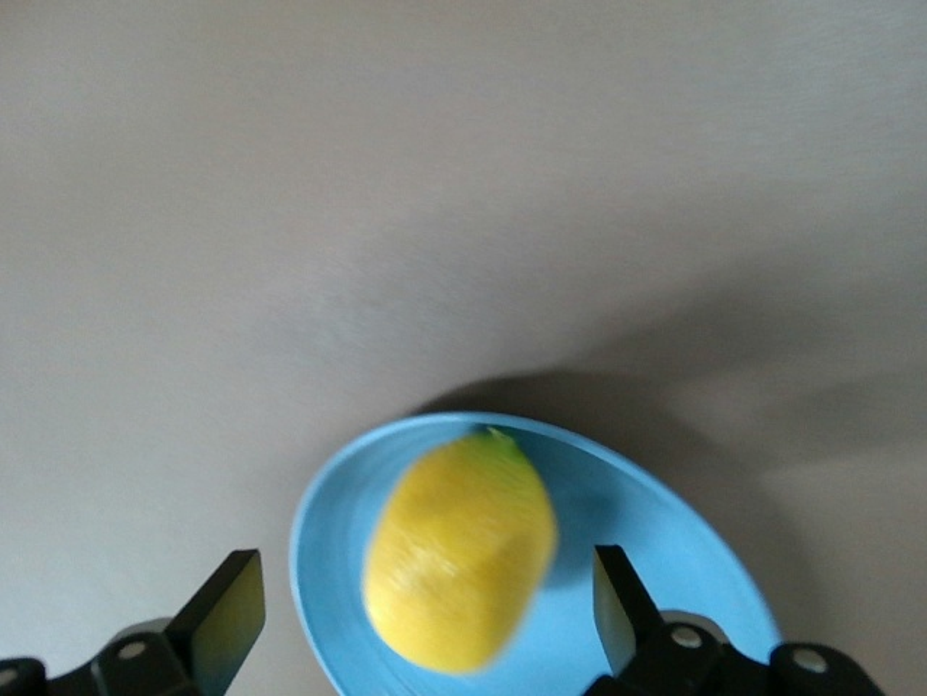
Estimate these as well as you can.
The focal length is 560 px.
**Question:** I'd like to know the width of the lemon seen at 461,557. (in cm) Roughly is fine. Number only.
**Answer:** 6

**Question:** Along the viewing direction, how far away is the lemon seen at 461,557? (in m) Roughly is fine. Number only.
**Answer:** 0.17

